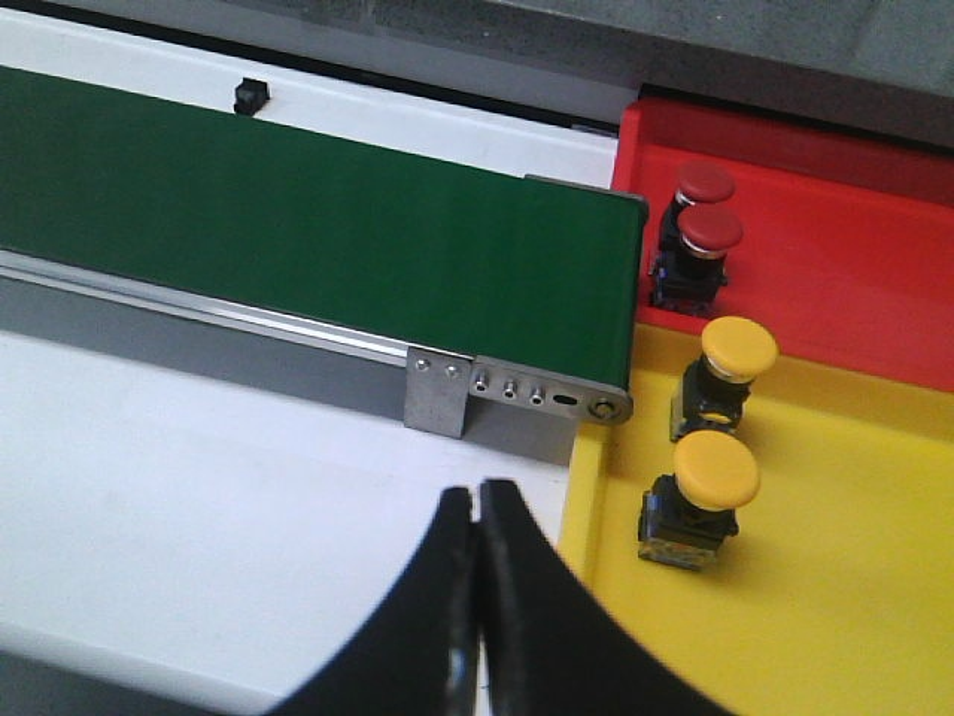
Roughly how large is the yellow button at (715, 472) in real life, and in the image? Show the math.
True size ≈ 3.6 cm
Opposite edges: (709, 430), (722, 509)
Size in the image = √((722 − 709)² + (509 − 430)²) = 80 px
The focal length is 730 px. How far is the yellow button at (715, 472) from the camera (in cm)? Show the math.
Distance = focal length × true size / size in the image = 730 × 3.6 / 80 = 32.9 cm
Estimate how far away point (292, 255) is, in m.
0.391
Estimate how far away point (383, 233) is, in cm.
40.9
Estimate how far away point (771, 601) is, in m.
0.361
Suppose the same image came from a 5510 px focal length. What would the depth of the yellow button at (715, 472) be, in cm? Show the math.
Distance = focal length × true size / size in the image = 5510 × 3.6 / 80 = 247.9 cm
